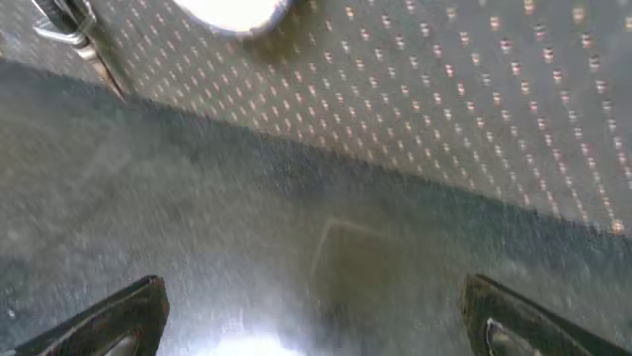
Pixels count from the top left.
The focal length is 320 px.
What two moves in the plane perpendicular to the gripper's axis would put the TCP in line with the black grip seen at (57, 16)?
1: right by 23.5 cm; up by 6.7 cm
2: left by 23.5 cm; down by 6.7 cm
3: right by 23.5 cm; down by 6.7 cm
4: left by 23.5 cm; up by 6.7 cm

4

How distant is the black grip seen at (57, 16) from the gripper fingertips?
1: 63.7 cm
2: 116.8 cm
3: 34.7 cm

3

